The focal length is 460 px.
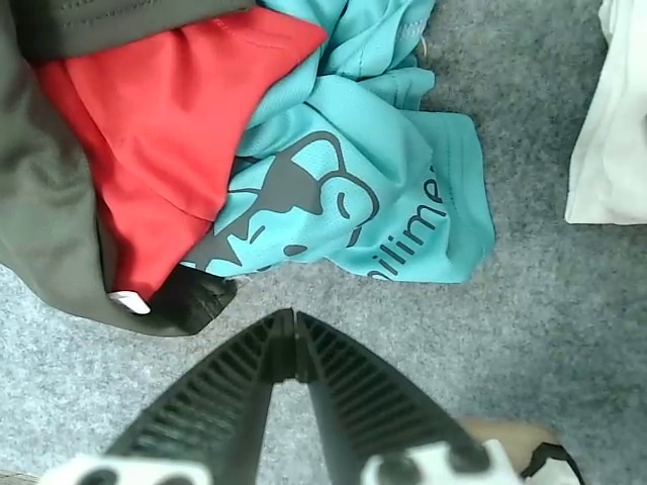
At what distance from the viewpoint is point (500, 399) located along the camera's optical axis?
0.786 feet

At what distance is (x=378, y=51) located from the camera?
17.5 cm

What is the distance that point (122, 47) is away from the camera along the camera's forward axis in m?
0.18

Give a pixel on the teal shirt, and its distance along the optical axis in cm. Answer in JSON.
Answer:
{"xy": [353, 181], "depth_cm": 17.8}

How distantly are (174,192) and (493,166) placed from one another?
0.15 m

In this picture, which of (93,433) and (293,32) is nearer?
(293,32)

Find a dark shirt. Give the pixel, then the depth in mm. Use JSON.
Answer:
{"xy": [50, 221], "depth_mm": 181}

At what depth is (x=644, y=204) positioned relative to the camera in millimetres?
189

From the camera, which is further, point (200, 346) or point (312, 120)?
point (200, 346)

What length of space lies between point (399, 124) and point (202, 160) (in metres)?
0.08

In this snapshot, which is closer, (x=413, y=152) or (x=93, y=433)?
(x=413, y=152)

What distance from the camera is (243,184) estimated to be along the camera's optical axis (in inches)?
7.53

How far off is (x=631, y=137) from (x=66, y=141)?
0.738 ft

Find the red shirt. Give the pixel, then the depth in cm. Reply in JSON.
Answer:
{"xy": [151, 121], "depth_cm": 17.9}

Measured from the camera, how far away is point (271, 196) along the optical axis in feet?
0.62

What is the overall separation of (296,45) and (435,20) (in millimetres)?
80

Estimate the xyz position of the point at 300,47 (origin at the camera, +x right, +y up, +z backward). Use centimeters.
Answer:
(-0.8, 7.3, -17.2)

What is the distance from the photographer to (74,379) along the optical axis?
272 millimetres

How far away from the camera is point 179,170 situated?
18.3 cm

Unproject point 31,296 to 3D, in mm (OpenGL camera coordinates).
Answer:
(-168, -31, -266)
